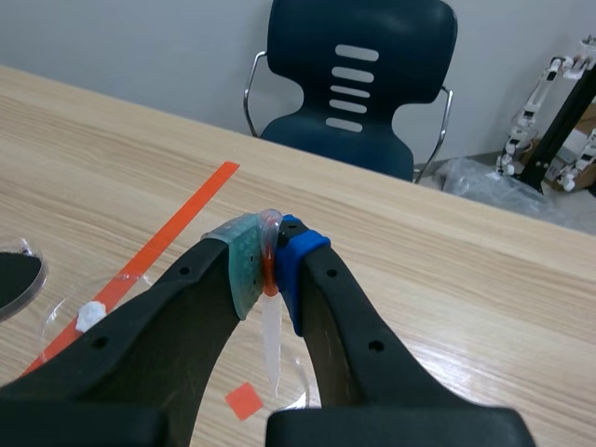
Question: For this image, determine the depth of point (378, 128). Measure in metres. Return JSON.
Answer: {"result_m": 1.020}

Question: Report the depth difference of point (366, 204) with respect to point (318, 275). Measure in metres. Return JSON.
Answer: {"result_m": 0.321}

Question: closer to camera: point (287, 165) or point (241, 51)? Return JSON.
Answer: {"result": "point (287, 165)"}

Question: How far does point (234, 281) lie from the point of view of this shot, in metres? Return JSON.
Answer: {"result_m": 0.101}

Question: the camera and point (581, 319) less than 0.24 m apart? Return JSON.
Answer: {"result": false}

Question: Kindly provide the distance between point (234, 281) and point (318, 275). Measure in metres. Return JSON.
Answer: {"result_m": 0.027}

